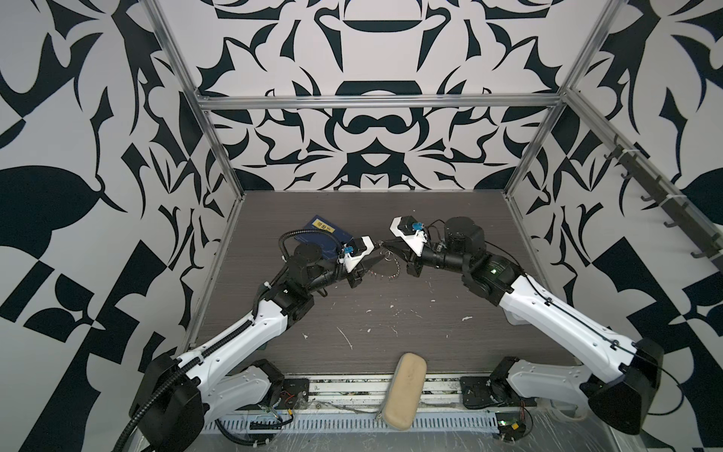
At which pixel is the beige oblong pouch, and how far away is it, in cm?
(410, 370), 75.3 cm
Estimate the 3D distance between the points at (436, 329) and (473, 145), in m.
0.70
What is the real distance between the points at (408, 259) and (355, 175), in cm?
65.3
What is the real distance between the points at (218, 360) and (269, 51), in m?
0.82
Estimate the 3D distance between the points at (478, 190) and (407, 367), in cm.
82.8
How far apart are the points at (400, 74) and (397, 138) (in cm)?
24.0
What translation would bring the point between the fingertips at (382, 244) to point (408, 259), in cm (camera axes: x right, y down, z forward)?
5.4, 3.1, -4.1
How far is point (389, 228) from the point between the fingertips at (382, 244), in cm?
10.6
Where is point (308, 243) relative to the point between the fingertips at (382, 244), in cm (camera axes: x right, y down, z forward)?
-15.9, -0.9, -9.9
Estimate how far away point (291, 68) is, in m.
0.88
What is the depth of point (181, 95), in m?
0.89
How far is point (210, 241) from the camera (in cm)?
106.0
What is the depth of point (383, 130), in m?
1.05
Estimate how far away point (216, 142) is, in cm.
105.0
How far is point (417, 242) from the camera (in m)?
0.61
